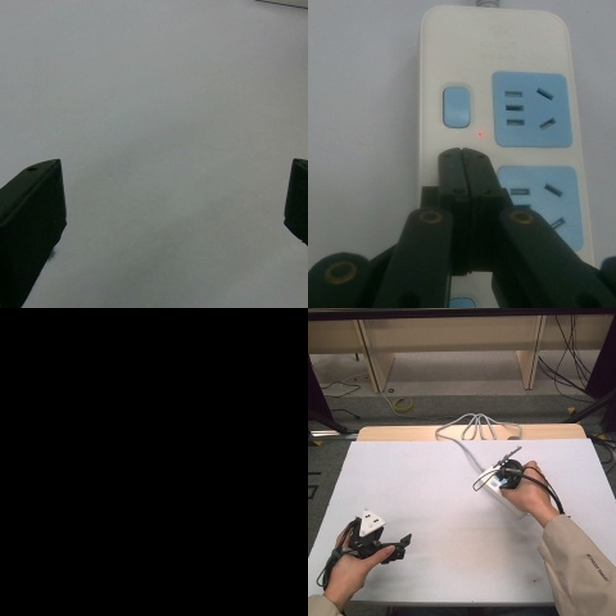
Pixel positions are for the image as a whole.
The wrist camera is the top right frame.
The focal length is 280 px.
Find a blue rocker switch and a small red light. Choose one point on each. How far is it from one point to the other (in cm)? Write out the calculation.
Blue rocker switch: pixel (456, 105), depth: about 12.0 cm
Small red light: pixel (480, 135), depth: about 11.7 cm
Offset in the image plane: about 1.6 cm
Depth offset = 12.0 - 11.7 = 0.3 cm
Total distance = sqrt(offset in the image plane^2 + depth offset^2) = sqrt(1.6^2 + 0.3^2) = 1.6 cm
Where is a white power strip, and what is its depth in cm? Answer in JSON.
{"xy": [485, 77], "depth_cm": 12.3}
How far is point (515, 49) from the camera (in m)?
0.127
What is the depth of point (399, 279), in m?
0.052
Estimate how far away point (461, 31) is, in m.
0.127
